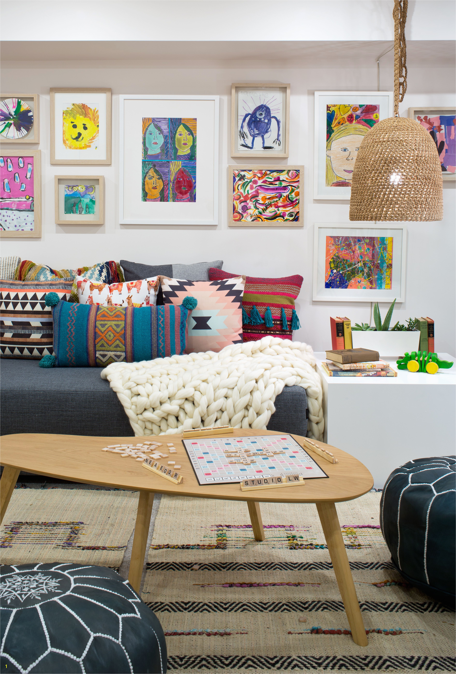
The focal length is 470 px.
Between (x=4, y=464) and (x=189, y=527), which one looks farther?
(x=189, y=527)

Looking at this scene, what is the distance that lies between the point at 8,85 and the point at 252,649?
3.01 meters

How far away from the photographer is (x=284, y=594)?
1.29 meters

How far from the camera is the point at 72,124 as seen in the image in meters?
2.70

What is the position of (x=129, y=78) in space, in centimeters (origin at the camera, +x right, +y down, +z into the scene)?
(-56, -147, 268)

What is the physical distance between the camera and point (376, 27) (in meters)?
2.39

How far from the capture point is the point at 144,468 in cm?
119

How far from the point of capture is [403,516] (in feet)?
4.14

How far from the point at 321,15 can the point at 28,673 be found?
2.82 meters

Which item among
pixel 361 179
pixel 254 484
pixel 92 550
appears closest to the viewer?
pixel 254 484

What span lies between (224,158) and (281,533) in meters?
2.04

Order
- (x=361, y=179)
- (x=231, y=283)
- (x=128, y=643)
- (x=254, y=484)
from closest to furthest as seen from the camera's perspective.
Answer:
1. (x=128, y=643)
2. (x=254, y=484)
3. (x=361, y=179)
4. (x=231, y=283)

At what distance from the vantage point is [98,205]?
107 inches

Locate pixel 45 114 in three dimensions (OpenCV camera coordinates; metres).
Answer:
(-1.05, -1.28, 2.72)

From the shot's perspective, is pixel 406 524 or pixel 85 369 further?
pixel 85 369

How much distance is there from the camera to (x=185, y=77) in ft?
8.77

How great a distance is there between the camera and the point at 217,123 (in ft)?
8.76

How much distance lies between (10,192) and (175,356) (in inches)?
60.5

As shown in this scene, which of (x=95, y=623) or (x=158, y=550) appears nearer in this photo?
(x=95, y=623)

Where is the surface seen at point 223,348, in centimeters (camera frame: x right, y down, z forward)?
(-2, 5, 219)

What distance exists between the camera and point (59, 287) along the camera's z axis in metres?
2.37

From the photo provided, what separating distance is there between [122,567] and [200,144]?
7.22 ft

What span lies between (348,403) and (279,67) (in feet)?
6.39
